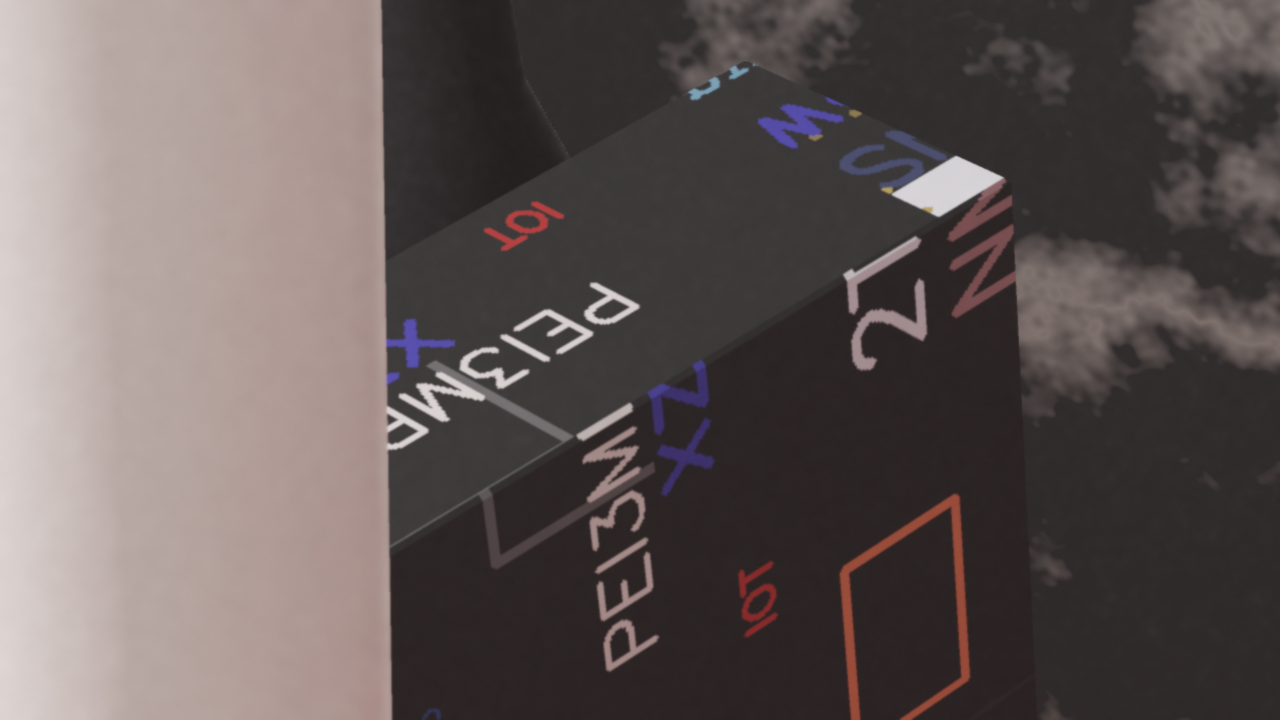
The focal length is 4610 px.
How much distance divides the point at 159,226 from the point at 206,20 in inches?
0.87

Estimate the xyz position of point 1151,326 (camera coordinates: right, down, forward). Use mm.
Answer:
(140, -9, 1263)

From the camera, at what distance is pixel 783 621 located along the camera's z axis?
27.96 inches

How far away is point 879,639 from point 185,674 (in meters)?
0.26

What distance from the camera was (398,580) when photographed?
0.65m

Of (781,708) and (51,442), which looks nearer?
(51,442)

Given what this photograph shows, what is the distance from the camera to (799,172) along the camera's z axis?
2.348 ft

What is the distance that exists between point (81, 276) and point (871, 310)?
24.9 centimetres

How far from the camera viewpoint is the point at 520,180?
2.696ft

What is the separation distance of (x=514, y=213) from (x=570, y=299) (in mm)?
27

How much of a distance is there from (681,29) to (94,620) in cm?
80.1

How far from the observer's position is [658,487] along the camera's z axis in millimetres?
677

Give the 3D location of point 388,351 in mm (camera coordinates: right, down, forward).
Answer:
(-37, -1, 684)

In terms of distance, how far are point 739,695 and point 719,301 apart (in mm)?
64

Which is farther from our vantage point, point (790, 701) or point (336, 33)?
point (790, 701)

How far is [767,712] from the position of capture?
2.348 ft

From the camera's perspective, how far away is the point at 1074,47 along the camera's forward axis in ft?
4.01

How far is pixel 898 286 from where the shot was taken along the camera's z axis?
70.0cm

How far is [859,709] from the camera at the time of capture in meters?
0.73

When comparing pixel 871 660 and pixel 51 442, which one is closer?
pixel 51 442

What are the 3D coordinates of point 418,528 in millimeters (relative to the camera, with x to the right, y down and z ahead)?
(-31, 24, 646)
